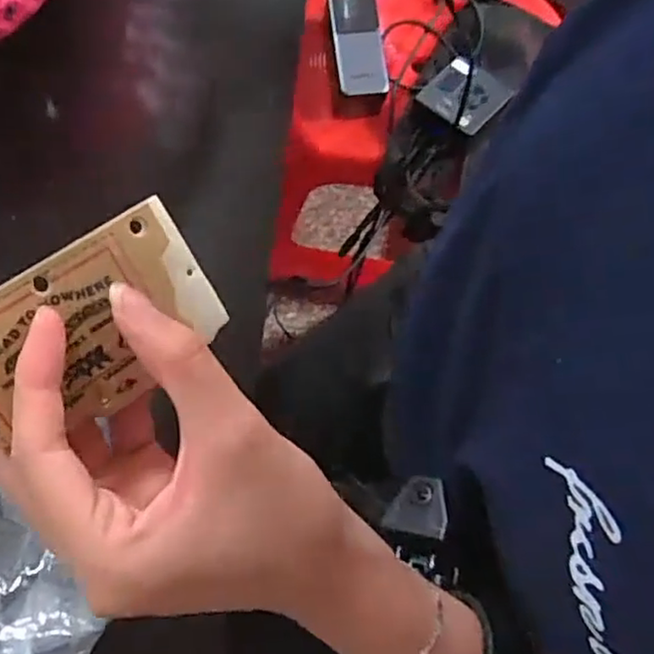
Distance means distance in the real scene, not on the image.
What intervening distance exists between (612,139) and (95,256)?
0.628 ft

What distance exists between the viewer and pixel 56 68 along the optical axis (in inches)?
14.59

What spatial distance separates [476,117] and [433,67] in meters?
0.14

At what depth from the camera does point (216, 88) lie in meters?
0.40

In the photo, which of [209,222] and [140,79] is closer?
[140,79]

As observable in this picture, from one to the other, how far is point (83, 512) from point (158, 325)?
0.06 meters

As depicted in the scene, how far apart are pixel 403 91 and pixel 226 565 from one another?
0.64 metres

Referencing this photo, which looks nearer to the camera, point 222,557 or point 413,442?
point 222,557

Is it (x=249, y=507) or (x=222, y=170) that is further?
(x=222, y=170)

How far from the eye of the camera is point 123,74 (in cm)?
38.3

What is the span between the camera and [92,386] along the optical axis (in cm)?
19.4

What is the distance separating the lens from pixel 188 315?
0.21 m

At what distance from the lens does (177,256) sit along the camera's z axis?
0.690 feet

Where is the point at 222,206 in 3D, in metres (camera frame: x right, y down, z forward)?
(-0.076, -0.085, 0.433)

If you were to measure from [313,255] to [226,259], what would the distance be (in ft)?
1.63

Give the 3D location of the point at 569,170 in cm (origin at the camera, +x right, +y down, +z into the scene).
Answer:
(9.2, -6.2, 26.2)

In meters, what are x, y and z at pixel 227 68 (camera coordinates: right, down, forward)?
(-0.068, -0.173, 0.406)

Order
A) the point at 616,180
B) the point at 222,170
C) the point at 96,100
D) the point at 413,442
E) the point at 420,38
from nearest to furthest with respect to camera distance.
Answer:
the point at 616,180
the point at 96,100
the point at 222,170
the point at 413,442
the point at 420,38

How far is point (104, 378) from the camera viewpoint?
0.20 metres

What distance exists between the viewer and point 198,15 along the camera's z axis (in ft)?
1.34

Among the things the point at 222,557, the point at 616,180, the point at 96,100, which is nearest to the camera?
the point at 222,557

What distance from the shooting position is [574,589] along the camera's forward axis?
0.22 m

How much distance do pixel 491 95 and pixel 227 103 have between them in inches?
14.45
